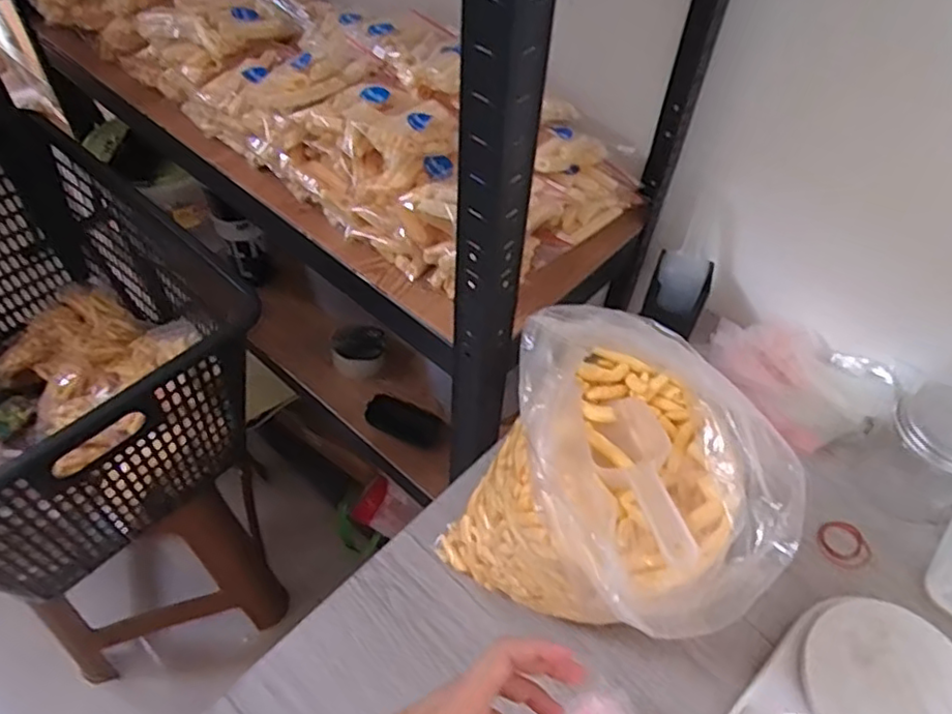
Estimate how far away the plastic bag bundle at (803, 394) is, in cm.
67.8
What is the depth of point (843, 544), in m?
0.601
